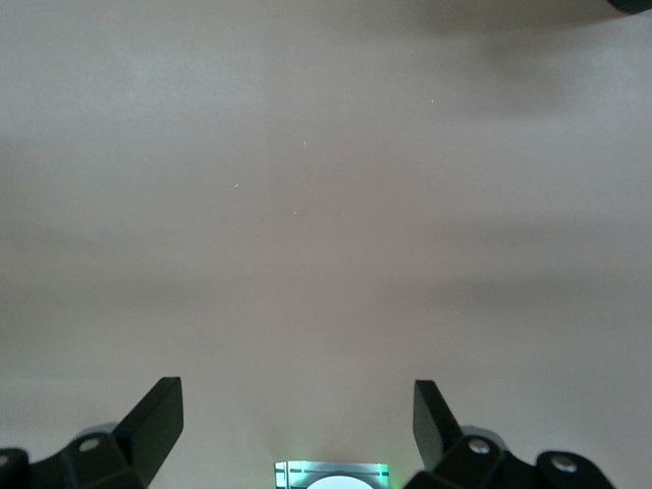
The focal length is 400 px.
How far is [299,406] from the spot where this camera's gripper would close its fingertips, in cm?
52.5

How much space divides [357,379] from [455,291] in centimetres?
20.8

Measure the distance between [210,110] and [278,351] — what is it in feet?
1.208

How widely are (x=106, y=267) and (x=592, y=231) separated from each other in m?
0.706

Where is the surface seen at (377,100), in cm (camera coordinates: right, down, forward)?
(6.3, -18.9, 50.9)

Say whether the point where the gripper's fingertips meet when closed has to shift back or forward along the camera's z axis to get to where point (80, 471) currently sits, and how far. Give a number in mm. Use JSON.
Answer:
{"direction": "back", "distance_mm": 67}

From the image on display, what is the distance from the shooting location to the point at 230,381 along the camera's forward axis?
638 mm

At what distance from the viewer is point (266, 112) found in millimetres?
520

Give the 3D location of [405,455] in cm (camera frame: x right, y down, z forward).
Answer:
(13.1, 35.5, 66.3)

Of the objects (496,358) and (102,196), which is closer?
(102,196)

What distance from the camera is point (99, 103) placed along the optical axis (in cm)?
52.7

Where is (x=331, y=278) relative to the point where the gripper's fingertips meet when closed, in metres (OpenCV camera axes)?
(0.015, -0.012, 0.416)

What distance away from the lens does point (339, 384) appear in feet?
2.067

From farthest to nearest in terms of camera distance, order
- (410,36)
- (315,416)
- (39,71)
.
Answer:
(315,416) → (39,71) → (410,36)

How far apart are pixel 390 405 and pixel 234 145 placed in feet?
1.535

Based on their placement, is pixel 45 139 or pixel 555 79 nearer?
pixel 555 79

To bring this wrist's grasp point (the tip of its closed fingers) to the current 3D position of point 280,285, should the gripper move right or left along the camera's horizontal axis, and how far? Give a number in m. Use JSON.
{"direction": "left", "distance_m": 0.060}

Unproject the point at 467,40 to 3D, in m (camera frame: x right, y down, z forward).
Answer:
(0.172, -0.256, 0.485)

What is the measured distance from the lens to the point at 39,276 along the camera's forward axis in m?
0.603

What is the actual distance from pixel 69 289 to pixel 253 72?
1.422ft

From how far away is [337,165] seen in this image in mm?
535

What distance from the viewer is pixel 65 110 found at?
0.532 metres

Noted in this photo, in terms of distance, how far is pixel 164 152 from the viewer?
54.1 centimetres

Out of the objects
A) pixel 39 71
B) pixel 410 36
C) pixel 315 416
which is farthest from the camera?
pixel 315 416

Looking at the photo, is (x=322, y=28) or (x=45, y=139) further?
(x=45, y=139)

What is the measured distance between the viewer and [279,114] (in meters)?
0.520

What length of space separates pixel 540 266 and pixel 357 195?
0.282 meters
